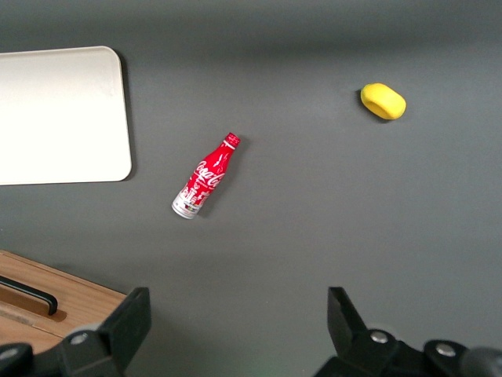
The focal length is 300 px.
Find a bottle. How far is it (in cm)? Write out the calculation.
Location: (208, 174)
Opposite edges: (180, 215), (235, 135)
Span in the image = √((235 − 180)² + (215 − 135)²) = 97 px
Actual span ≈ 19.1 cm
Distance = focal length × actual span / span in the image = 300 × 19.1 / 97 = 59.1 cm
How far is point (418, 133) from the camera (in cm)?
58.4
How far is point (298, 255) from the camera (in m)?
0.637
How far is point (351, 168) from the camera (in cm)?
60.3
